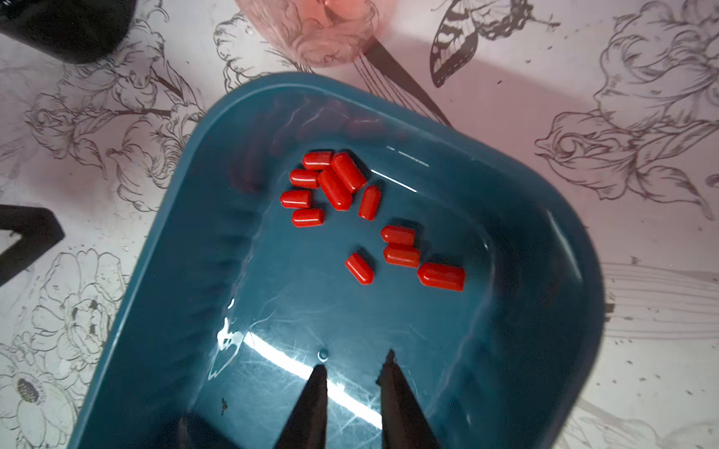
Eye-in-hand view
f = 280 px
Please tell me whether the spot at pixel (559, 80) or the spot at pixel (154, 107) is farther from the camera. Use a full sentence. Between the spot at pixel (559, 80) and the spot at pixel (154, 107), the greater distance from the camera belongs to the spot at pixel (154, 107).
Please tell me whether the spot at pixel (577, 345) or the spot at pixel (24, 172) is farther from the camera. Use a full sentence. Between the spot at pixel (577, 345) and the spot at pixel (24, 172), the greater distance from the camera belongs to the spot at pixel (24, 172).
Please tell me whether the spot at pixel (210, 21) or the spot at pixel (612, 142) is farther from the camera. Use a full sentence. Between the spot at pixel (210, 21) and the spot at pixel (612, 142), the greater distance from the camera belongs to the spot at pixel (210, 21).
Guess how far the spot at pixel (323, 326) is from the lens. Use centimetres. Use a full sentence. The spot at pixel (323, 326) lies at roughly 17.1 cm from the camera.
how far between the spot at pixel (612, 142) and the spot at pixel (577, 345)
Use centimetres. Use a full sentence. distance from the spot at pixel (612, 142) to the spot at pixel (577, 345) is roughly 11.1 cm
